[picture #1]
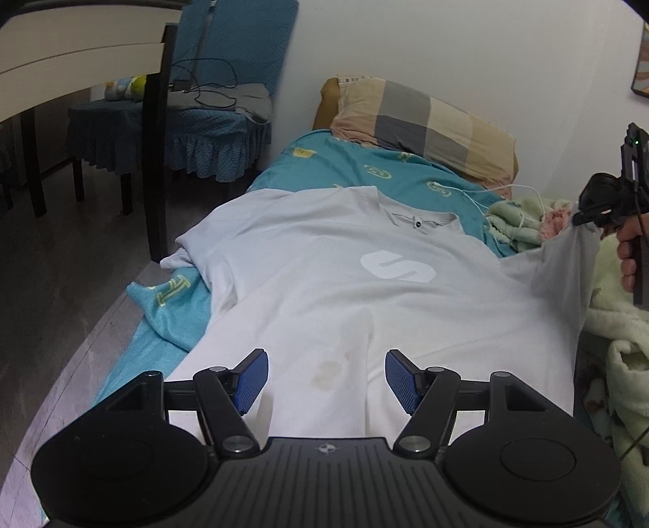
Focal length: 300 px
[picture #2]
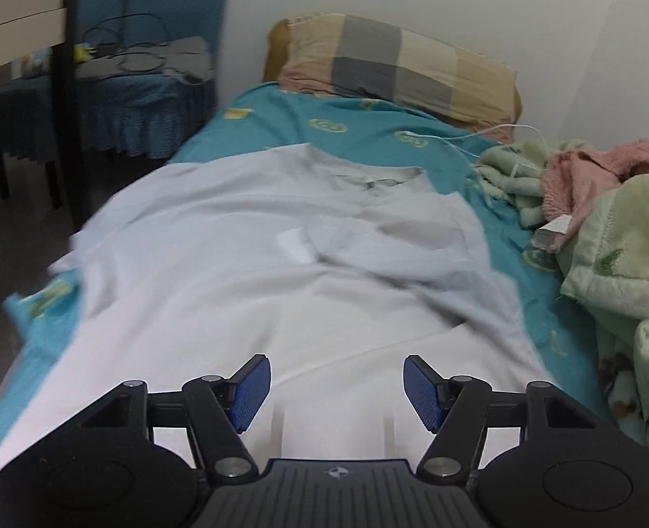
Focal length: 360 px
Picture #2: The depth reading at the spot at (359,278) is 33.7 centimetres.
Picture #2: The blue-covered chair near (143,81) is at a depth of 74.6 centimetres.
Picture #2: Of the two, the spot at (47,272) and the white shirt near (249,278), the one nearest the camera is the white shirt near (249,278).
